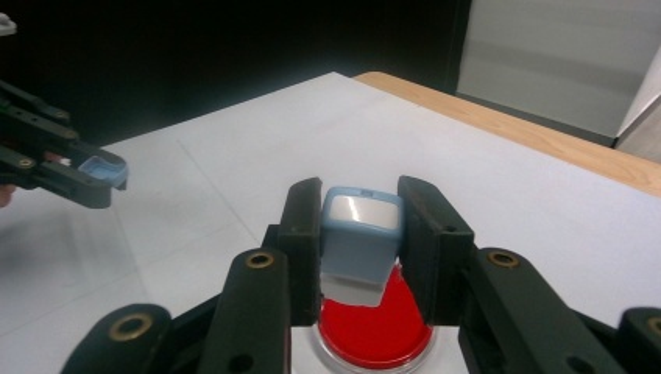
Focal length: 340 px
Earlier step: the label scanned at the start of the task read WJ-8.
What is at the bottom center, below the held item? It is a round red disc in a clear-rimmed case.
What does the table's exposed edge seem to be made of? It seems to be made of light wood or a wood-look material.
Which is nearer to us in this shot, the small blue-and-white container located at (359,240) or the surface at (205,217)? small blue-and-white container located at (359,240)
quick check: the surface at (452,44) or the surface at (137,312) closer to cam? surface at (137,312)
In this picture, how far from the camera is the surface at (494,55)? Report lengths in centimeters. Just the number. 153.2
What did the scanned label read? WJ-8
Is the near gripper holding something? Yes, it is.
